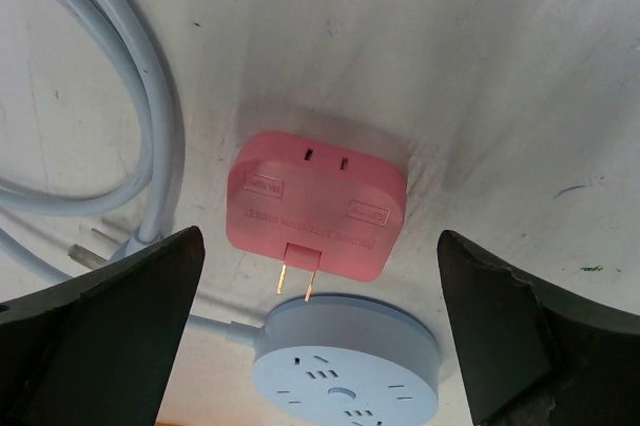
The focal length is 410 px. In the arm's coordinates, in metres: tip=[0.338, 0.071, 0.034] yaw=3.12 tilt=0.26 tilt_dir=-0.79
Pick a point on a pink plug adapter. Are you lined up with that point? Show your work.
Pink plug adapter: at (314, 205)
Where the gripper would land: (324, 228)
Error right in the image ≈ -0.003 m
Error up in the image ≈ 0.012 m
Image right, in the arm's axes = (cos(yaw), sin(yaw)) = (cos(3.12), sin(3.12)) = (-1.000, 0.022)
Image up, in the arm's axes = (-sin(yaw), cos(yaw)) = (-0.022, -1.000)
Move = error right · image right + error up · image up = -0.003 · (-1.000, 0.022) + 0.012 · (-0.022, -1.000) = (0.003, -0.012) m
Goal = tip + move = (0.338, 0.071) + (0.003, -0.012) = (0.341, 0.059) m
Distance to move = √(0.003² + (-0.012)²) = 0.012 m
Lined up (within 0.02 m)? 0.012 < 0.02, so yes
